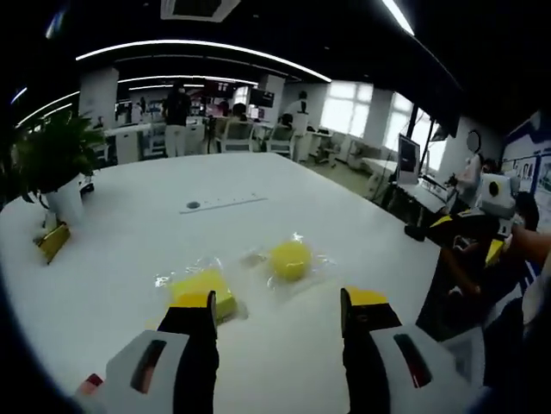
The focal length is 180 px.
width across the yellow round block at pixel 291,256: 0.082 m
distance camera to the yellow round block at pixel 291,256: 0.341 m
